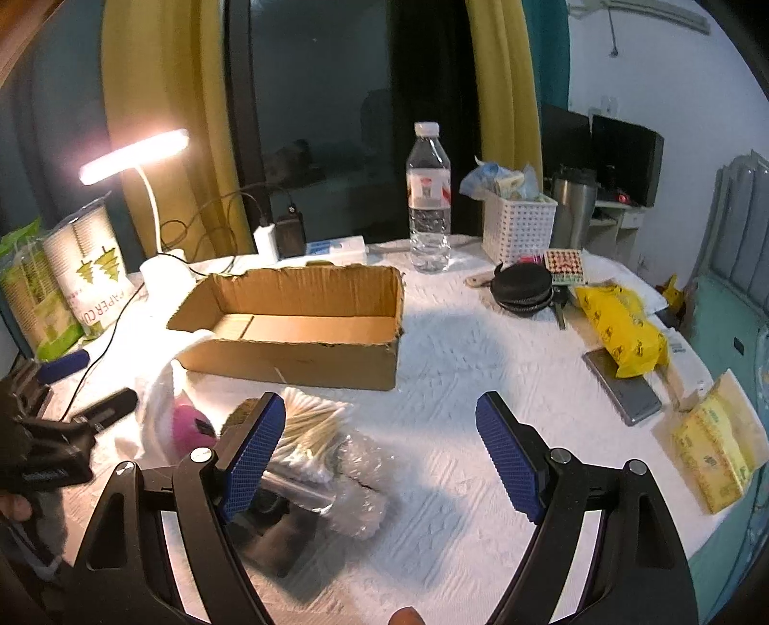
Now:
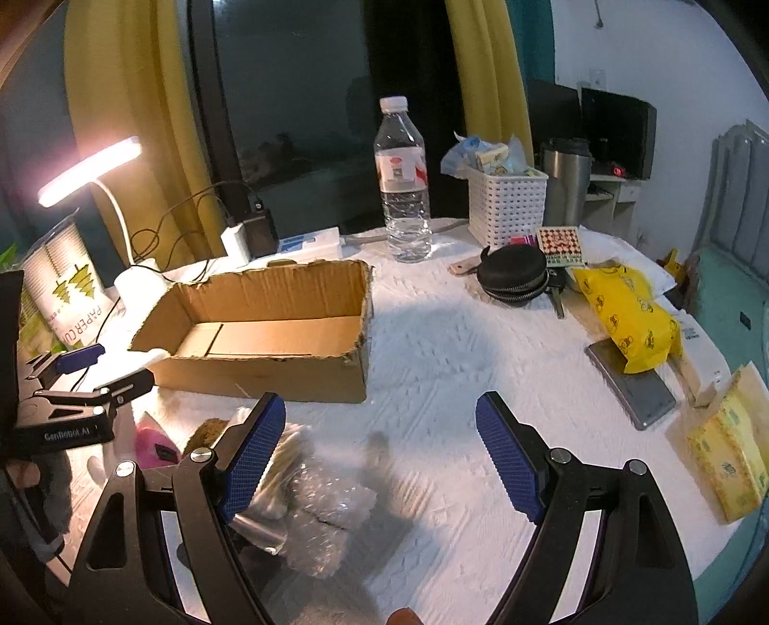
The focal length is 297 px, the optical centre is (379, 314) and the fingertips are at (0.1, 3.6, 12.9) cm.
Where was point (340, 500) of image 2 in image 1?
[380, 467]
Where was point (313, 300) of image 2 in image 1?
[345, 300]
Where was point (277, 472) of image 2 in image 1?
[323, 443]
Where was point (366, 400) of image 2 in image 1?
[395, 388]
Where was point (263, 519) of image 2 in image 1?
[312, 484]
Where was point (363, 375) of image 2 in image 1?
[395, 365]
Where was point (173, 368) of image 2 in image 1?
[214, 351]
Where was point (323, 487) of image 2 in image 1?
[367, 454]
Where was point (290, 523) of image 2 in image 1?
[335, 488]
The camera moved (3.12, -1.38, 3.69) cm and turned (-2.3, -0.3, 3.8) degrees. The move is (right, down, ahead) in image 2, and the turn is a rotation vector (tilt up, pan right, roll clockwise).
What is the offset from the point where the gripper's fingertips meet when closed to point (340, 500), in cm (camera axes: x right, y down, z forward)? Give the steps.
Same point in image 1: (380, 467)
Lens distortion: too large to triangulate
Depth ≈ 14.6 cm
Right of the camera ≈ -2.3 cm
Down from the camera ≈ 10.8 cm
Offset = (right, down, depth) − fingertips = (-2.3, 10.8, 14.6) − (0.1, 3.6, 12.9) = (-2.4, 7.2, 1.7) cm
Between the fingers? no
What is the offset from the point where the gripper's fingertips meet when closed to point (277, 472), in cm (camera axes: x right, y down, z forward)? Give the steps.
Same point in image 1: (323, 443)
Lens distortion: too large to triangulate
Depth ≈ 15.4 cm
Right of the camera ≈ -6.3 cm
Down from the camera ≈ 9.6 cm
Offset = (right, down, depth) − fingertips = (-6.3, 9.6, 15.4) − (0.1, 3.6, 12.9) = (-6.4, 6.0, 2.5) cm
Between the fingers? no
